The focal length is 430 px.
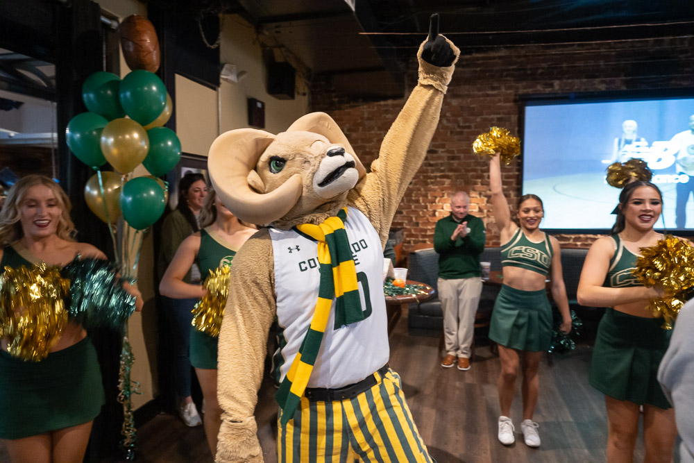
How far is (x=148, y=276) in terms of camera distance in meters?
2.98

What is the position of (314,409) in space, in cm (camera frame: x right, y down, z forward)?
(-10, 52, 127)

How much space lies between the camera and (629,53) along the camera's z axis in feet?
17.2

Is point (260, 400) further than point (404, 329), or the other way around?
point (404, 329)

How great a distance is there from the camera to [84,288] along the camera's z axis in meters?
1.67

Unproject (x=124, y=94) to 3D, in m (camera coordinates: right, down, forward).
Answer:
(-1.18, -0.73, 2.29)

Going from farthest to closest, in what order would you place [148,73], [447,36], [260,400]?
[447,36] → [260,400] → [148,73]

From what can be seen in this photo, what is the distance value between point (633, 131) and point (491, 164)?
3.53 meters

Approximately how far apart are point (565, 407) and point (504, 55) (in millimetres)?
4271

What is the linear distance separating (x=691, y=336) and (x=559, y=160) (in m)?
5.06

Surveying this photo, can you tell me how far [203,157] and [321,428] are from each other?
2.84 metres

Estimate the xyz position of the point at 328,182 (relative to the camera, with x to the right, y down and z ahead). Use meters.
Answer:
(-0.05, -0.14, 1.26)

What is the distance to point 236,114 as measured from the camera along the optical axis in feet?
13.7

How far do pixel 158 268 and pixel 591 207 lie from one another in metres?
4.98

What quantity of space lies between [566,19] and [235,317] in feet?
15.5

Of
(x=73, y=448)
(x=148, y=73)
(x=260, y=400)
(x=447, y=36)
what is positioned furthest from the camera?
(x=447, y=36)

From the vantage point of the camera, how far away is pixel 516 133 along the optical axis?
5531 mm

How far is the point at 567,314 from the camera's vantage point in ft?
8.94

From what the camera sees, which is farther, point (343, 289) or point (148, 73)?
point (148, 73)

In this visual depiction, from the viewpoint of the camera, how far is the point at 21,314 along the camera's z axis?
1534 millimetres

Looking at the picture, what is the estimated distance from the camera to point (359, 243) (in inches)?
52.9

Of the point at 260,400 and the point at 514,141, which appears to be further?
the point at 260,400

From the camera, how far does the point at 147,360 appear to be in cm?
301
